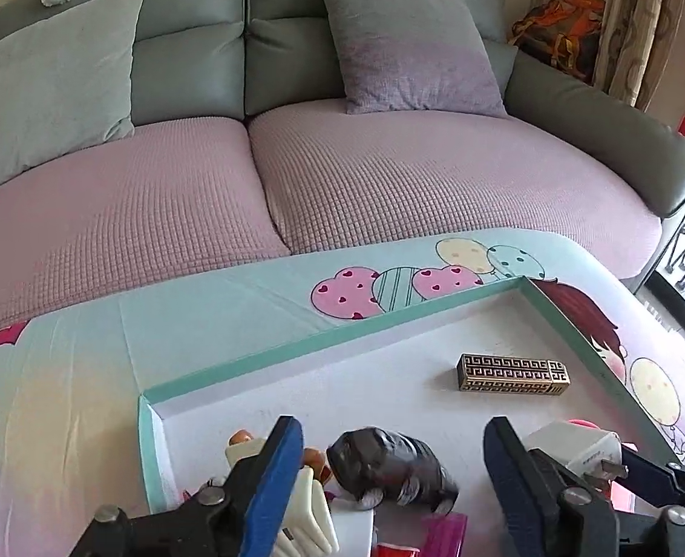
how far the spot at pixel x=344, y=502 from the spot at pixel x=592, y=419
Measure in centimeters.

Estimated: 18.8 cm.

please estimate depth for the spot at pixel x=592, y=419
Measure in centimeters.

It's about 20.5 cm away.

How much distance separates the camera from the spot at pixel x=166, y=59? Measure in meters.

It's roughly 0.646 m from the lens.

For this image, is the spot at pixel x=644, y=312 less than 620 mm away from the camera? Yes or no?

yes

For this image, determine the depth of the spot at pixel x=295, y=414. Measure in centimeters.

It's about 21.0 cm away.

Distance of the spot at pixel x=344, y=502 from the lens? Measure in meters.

I'd estimate 0.139 m.

